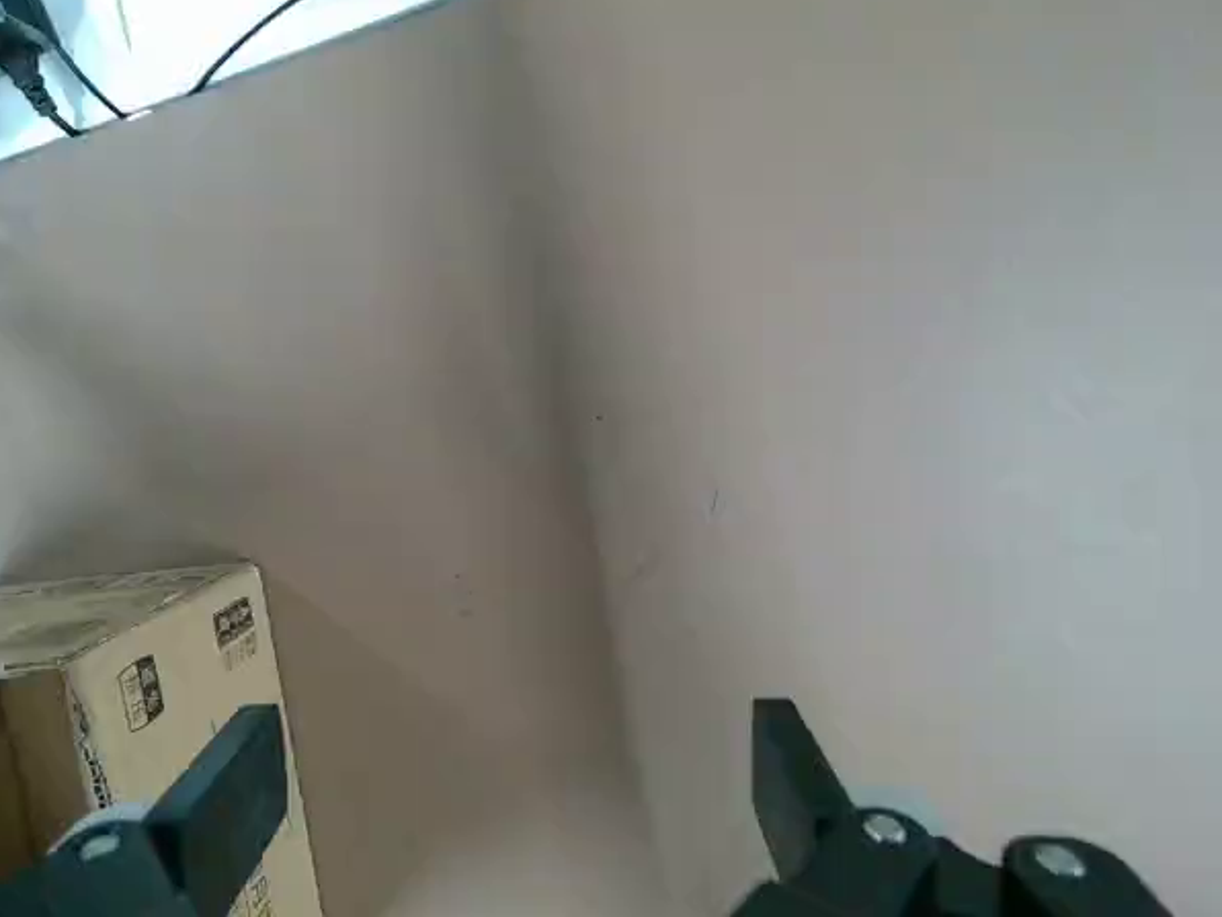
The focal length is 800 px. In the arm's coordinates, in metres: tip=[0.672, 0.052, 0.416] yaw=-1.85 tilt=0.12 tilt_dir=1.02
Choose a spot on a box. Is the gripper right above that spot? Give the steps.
Box: at (66, 700)
Going straight down, the gripper lands at: (626, 457)
Offset right in the picture: about -0.273 m
Offset up in the picture: about -0.099 m
Picture right, in the arm's axes = (cos(yaw), sin(yaw)) = (cos(-1.85), sin(-1.85)) = (-0.276, -0.961)
Picture up, in the arm's axes = (-sin(yaw), cos(yaw)) = (0.961, -0.276)
Move = offset right * picture right + offset up * picture up = -0.273 * (-0.276, -0.961) + (-0.099) * (0.961, -0.276) = (-0.020, 0.290) m
Goal = tip + move = (0.672, 0.052) + (-0.020, 0.290) = (0.652, 0.342) m
Distance to move = sqrt((-0.020)^2 + 0.290^2) = 0.291 m
Lined up (within 0.02 m)? 0.291 >= 0.02, so no
